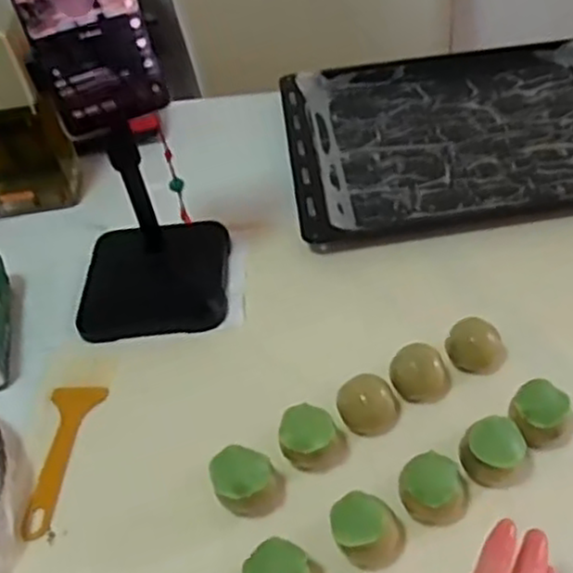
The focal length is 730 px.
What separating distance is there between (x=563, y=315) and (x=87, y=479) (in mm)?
381

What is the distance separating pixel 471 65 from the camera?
0.855 m

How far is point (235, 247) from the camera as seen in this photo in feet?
2.177

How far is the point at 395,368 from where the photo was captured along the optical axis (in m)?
0.528

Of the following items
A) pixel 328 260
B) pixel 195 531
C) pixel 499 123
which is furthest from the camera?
pixel 499 123

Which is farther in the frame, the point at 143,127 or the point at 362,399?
the point at 143,127

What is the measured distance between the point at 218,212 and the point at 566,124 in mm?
379

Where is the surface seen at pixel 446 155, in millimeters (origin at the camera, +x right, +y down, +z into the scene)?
(165, -136, 732)

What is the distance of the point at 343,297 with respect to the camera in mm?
616

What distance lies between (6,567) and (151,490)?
9.7 cm

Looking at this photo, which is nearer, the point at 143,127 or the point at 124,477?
the point at 124,477

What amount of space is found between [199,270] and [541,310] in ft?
0.944

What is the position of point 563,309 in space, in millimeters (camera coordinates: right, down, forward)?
(226, 19, 573)

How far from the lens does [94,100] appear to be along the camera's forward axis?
19.59 inches

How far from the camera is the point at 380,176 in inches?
28.32

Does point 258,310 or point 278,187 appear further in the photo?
point 278,187

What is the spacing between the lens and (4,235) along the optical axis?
0.722 m

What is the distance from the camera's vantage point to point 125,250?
25.94 inches

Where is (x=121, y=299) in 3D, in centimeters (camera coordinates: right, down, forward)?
(-13.6, 1.1, 62.6)

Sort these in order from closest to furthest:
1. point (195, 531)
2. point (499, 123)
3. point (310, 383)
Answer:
point (195, 531), point (310, 383), point (499, 123)

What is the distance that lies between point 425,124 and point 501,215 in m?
0.168

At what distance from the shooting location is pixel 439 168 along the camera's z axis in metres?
0.716

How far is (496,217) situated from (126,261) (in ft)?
1.099
